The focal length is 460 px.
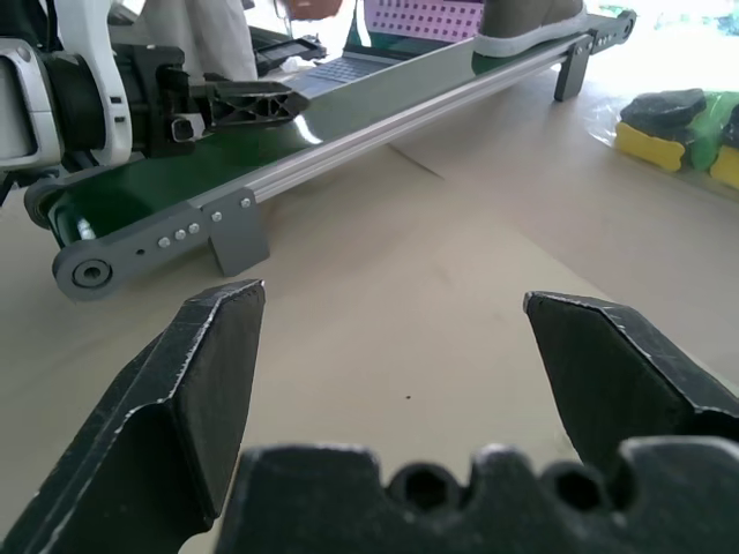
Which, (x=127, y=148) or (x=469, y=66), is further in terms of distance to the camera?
(x=469, y=66)

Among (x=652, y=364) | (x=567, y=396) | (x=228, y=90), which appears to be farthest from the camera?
(x=228, y=90)

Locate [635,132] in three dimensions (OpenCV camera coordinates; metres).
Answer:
(0.257, -0.137, 0.435)

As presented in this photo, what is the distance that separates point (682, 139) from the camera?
1.326 feet

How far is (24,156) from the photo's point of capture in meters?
0.217

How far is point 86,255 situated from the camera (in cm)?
25.5

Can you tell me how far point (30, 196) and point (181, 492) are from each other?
0.336 meters

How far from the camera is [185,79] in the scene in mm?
259

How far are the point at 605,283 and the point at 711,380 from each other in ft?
0.968

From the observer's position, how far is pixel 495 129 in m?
0.512

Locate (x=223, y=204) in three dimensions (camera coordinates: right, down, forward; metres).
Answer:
(-0.095, -0.047, 0.304)

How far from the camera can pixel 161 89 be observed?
0.836 feet

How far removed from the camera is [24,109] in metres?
0.211

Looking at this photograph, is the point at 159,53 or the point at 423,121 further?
the point at 423,121

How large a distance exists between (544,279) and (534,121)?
0.879 ft

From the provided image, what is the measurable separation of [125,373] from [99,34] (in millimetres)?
226

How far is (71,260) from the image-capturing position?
25.1 cm

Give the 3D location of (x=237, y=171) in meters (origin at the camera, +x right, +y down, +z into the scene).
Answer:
(-0.092, -0.074, 0.324)

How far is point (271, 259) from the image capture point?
1.204ft

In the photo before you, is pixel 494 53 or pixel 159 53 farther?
pixel 494 53

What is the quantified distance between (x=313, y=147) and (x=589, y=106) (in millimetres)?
379

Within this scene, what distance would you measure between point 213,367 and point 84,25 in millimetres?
229

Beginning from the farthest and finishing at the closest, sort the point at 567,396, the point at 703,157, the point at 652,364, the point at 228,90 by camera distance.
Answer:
the point at 703,157 → the point at 228,90 → the point at 567,396 → the point at 652,364
